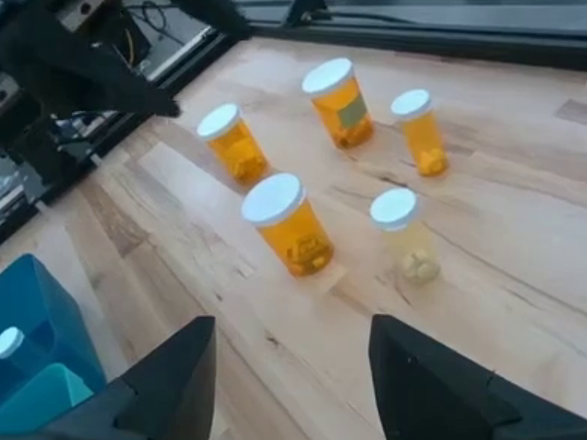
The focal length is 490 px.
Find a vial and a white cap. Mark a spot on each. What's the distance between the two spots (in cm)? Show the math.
Vial: pixel (332, 86), depth ≈ 40.0 cm
White cap: pixel (275, 198), depth ≈ 33.4 cm
Difference across the image ≈ 11.3 cm
Depth difference = 40.0 − 33.4 = 6.6 cm
Total distance = √(difference across the image² + depth difference²) = √(11.3² + 6.6²) = 13.1 cm
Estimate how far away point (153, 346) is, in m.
0.41
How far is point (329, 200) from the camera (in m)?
0.41
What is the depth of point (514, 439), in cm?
5.7
